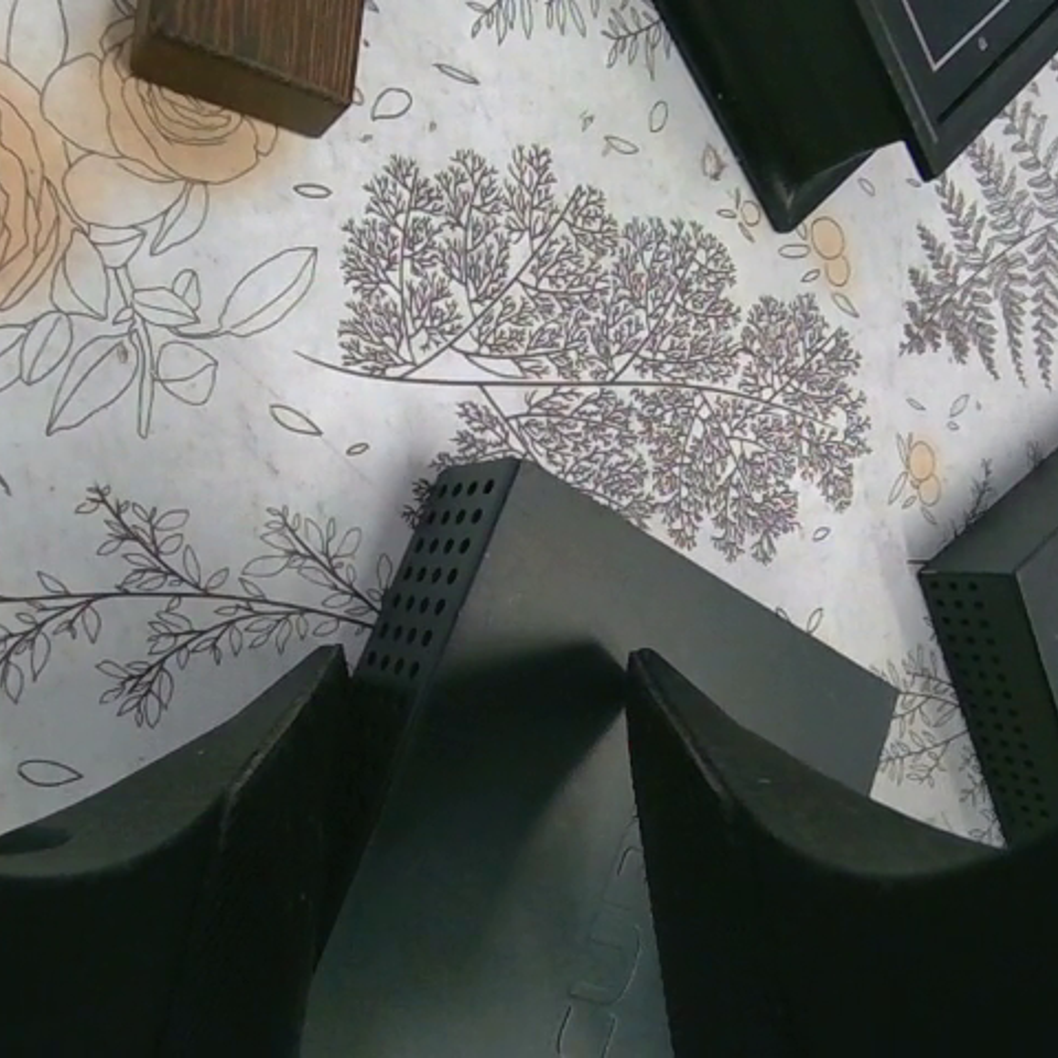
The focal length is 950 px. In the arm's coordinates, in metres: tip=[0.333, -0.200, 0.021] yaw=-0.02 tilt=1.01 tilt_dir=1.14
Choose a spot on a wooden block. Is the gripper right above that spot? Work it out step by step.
Wooden block: at (256, 56)
Spot straight below the gripper: (491, 658)
Error right in the image: about -0.038 m
Error up in the image: about 0.086 m
Image right, in the arm's axes = (cos(yaw), sin(yaw)) = (cos(-0.02), sin(-0.02)) = (1.000, -0.020)
Image up, in the arm's axes = (-sin(yaw), cos(yaw)) = (0.020, 1.000)
Move = error right * image right + error up * image up = -0.038 * (1.000, -0.020) + 0.086 * (0.020, 1.000) = (-0.036, 0.087) m
New position = tip + move = (0.333, -0.200) + (-0.036, 0.087) = (0.297, -0.113) m
Distance to move = sqrt((-0.036)^2 + 0.087^2) = 0.094 m
Lined up (within 0.02 m)? 0.094 >= 0.02, so no
